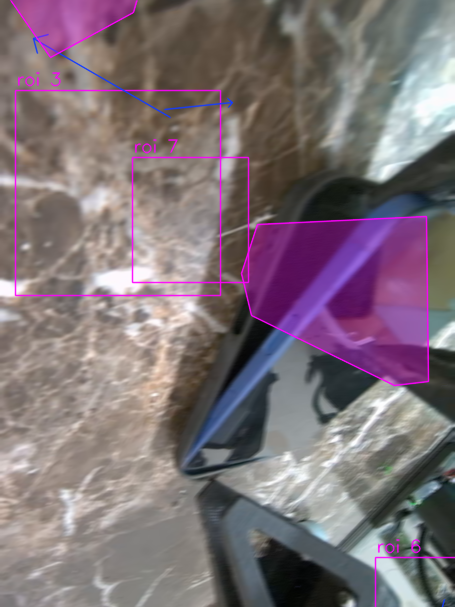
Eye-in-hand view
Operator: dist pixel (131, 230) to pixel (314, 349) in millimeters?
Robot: 71 millimetres
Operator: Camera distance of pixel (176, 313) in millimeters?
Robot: 103 millimetres
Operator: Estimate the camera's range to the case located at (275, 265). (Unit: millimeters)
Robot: 94 millimetres
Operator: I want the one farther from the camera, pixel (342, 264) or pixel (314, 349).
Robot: pixel (314, 349)
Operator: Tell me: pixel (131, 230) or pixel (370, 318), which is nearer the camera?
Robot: pixel (131, 230)
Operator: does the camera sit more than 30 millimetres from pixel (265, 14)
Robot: yes
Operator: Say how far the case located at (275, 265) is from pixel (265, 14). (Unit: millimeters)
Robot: 63 millimetres
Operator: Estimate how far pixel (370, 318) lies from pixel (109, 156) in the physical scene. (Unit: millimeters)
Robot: 90 millimetres
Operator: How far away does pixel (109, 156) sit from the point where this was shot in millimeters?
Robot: 66 millimetres
